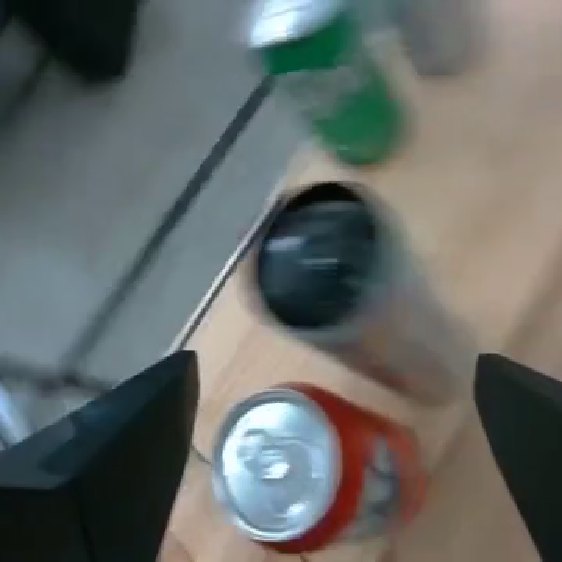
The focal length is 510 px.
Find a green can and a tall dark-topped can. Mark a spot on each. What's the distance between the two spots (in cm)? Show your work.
Green can: pixel (306, 39), depth: about 26.5 cm
Tall dark-topped can: pixel (344, 294), depth: about 16.2 cm
Offset in the image plane: about 13.2 cm
Depth offset = 26.5 - 16.2 = 10.3 cm
Total distance = sqrt(offset in the image plane^2 + depth offset^2) = sqrt(13.2^2 + 10.3^2) = 16.7 cm
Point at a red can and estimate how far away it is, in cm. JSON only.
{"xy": [320, 475], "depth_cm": 17.7}
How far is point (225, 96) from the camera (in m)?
1.803
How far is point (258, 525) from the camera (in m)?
0.180
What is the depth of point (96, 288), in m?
1.788
